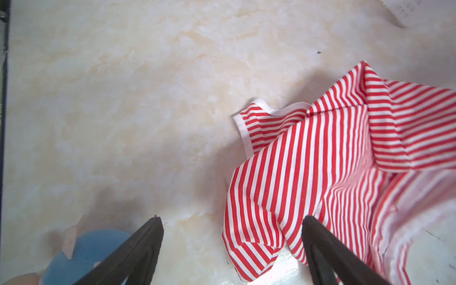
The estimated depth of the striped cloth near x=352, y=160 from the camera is 19.7 centimetres.
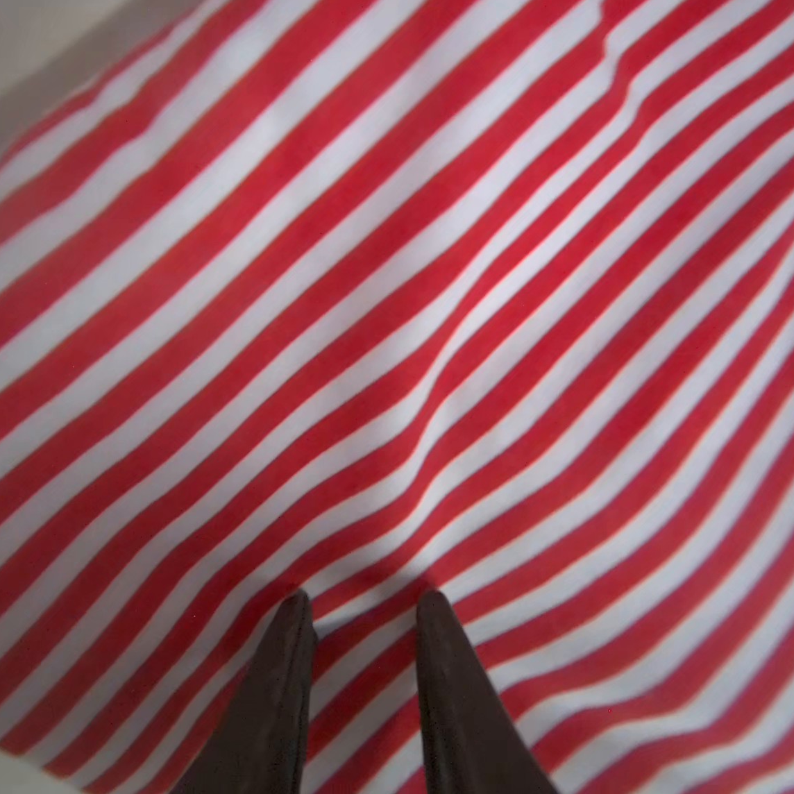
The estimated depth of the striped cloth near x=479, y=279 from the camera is 8.7 centimetres.
